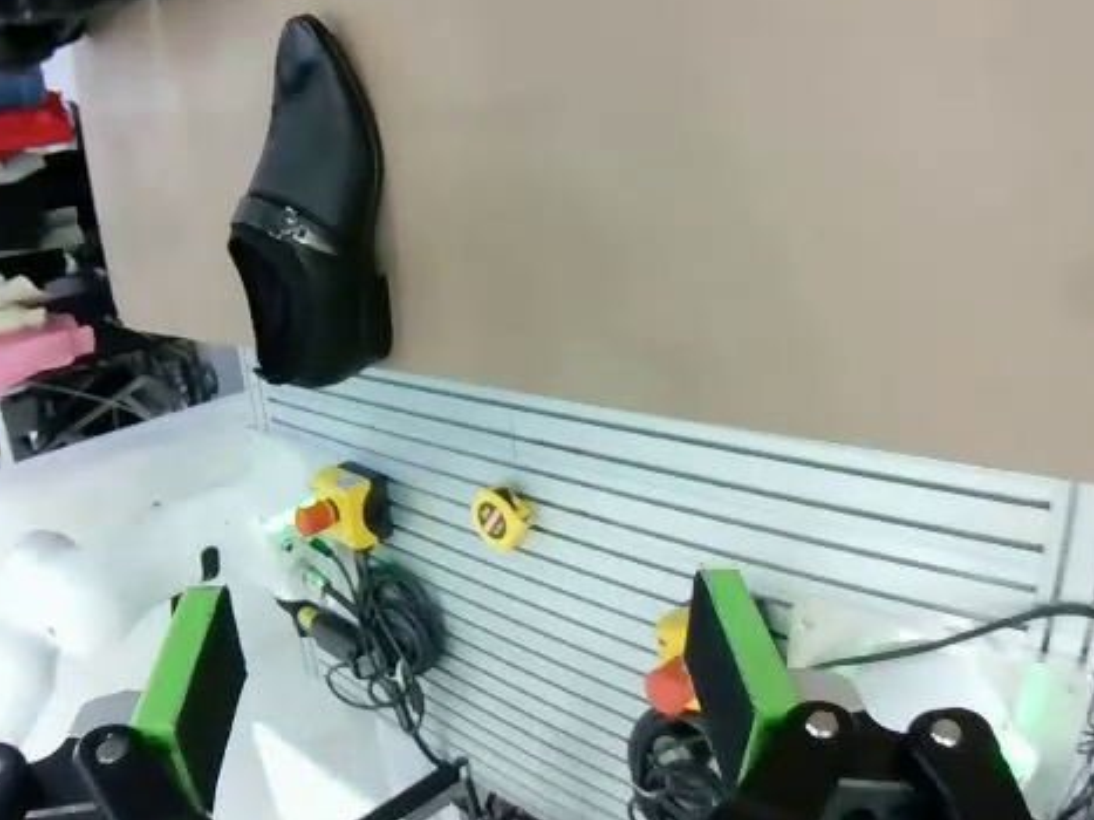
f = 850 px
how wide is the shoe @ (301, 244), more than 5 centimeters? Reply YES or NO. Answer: YES.
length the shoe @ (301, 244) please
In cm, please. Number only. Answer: 27.6
